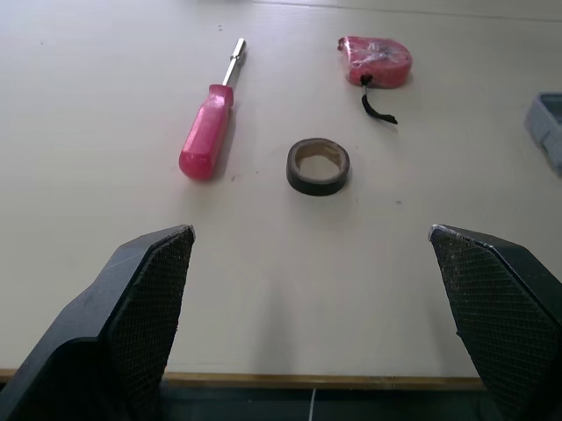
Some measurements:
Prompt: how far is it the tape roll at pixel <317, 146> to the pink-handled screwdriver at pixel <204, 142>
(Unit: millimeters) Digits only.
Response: 75

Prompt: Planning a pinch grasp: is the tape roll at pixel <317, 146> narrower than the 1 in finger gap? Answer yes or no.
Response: no

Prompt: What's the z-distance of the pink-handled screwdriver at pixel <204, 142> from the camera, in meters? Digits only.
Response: 0.211

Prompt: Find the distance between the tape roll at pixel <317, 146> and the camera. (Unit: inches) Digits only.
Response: 9.2

